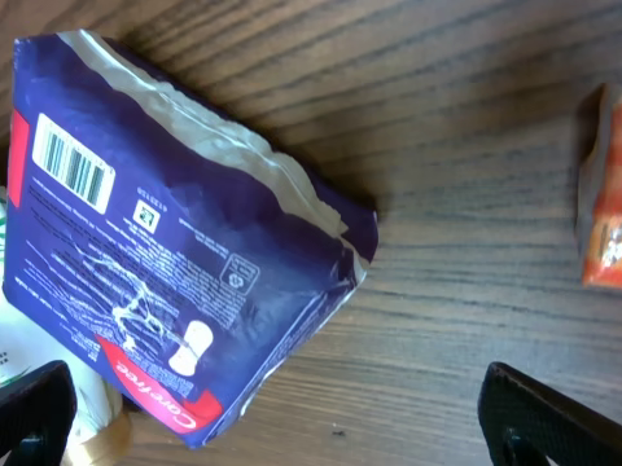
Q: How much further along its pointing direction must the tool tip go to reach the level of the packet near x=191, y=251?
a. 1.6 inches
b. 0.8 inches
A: a
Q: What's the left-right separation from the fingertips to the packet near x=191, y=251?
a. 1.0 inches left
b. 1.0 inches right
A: a
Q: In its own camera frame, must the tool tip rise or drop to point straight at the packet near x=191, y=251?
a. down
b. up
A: b
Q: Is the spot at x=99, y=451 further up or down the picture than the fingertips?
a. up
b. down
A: b
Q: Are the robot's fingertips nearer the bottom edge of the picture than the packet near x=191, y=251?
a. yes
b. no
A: a
